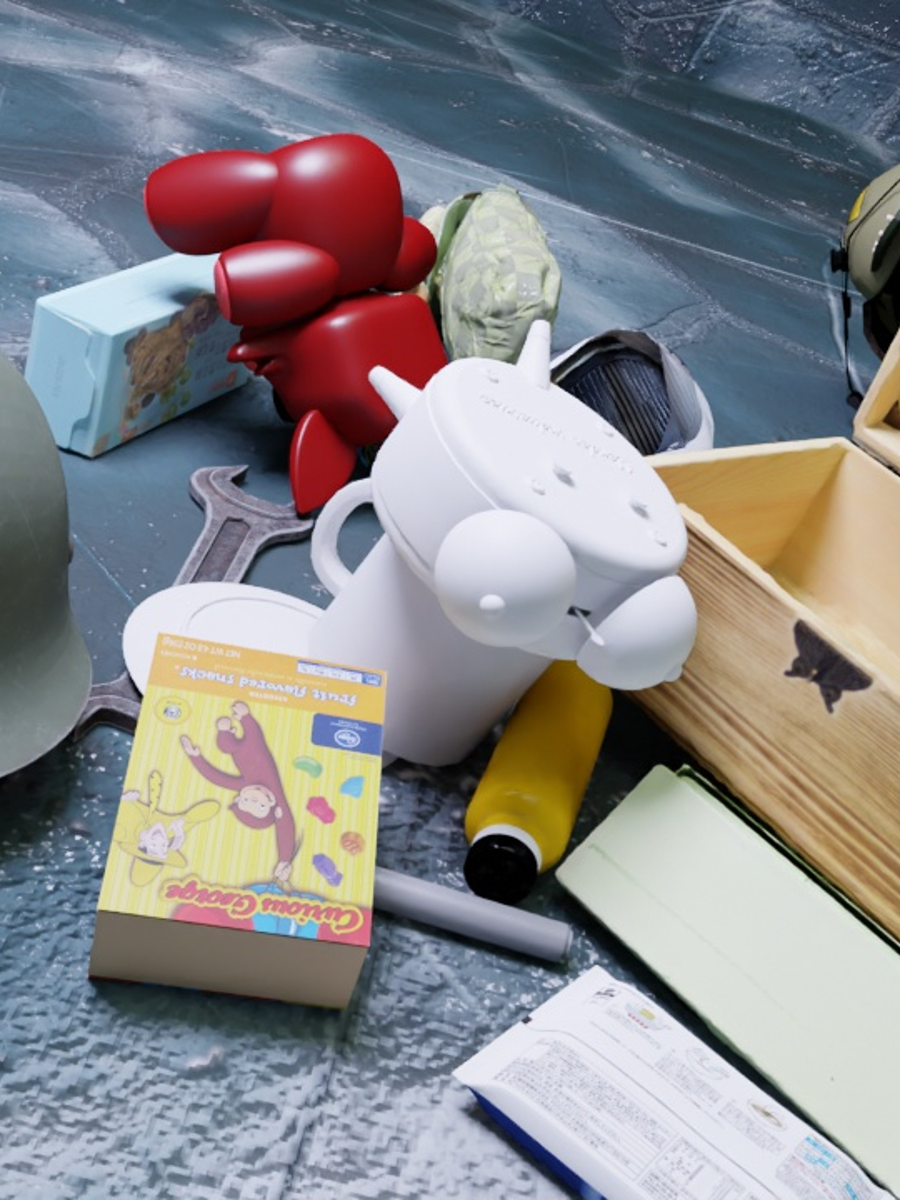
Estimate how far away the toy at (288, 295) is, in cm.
85.2
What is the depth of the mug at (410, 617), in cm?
67.2
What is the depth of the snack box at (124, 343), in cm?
87.1
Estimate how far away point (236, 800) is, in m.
0.53
